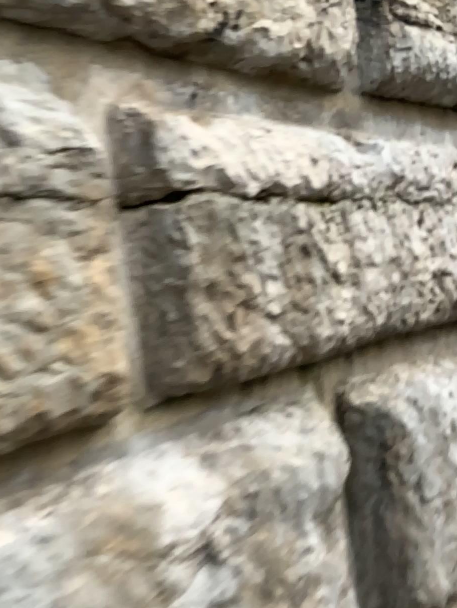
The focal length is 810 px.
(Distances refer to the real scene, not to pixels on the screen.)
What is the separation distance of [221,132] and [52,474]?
480 mm

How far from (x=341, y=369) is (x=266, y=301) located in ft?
1.04

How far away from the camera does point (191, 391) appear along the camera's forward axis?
1.02 meters

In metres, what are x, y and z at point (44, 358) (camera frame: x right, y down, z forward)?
(-0.17, 0.05, 0.77)

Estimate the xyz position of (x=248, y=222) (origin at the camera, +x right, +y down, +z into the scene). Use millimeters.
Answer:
(25, -104, 1039)

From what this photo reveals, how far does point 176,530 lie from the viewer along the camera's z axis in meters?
0.90

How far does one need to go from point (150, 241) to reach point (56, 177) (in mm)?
177

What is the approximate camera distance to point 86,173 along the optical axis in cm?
84

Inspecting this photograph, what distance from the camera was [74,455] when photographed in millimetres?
881

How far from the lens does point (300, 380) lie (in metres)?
1.24

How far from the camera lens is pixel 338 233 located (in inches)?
47.4

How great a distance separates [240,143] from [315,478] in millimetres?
471

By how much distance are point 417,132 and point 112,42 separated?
79 centimetres

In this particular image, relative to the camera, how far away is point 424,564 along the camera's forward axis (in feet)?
4.29

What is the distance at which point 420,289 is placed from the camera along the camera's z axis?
55.4 inches

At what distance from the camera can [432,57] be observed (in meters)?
1.50

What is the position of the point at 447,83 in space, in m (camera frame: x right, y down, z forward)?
(0.42, -0.42, 1.56)
